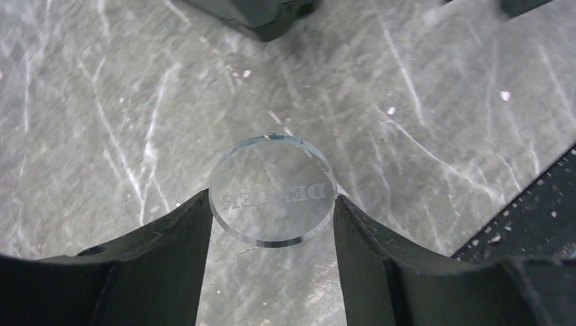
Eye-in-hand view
Question: Camera-to-spot at pixel (22, 53) range?
[A] 0.549 m
[B] 0.298 m
[C] 1.011 m
[D] 1.862 m
Answer: B

Question: Please tell me the depth of the spot at pixel (111, 75) as seen from the camera.
[A] 0.292 m
[B] 0.190 m
Answer: A

Question: From where the camera stands, is the spot at pixel (131, 157) or the spot at pixel (167, 280) closer?
[A] the spot at pixel (131, 157)
[B] the spot at pixel (167, 280)
Answer: B

Question: From this vantage point, how far off is the spot at pixel (469, 252)?
[A] 0.414 m
[B] 0.262 m
Answer: B

Question: Report the depth value at the spot at pixel (441, 135).
[A] 0.901 m
[B] 0.149 m
[C] 0.272 m
[D] 0.495 m
Answer: C

